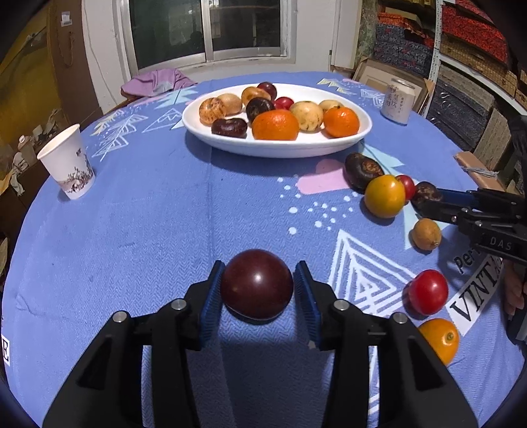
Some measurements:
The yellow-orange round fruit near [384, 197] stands 3.4 cm high.
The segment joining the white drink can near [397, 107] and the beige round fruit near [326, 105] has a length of 18.7 cm.
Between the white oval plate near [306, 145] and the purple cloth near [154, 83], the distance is 105.1 cm.
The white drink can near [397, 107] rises 8.7 cm from the work surface.
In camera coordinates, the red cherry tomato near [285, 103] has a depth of 25.5 cm.
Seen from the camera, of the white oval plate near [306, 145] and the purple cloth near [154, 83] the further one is the purple cloth.
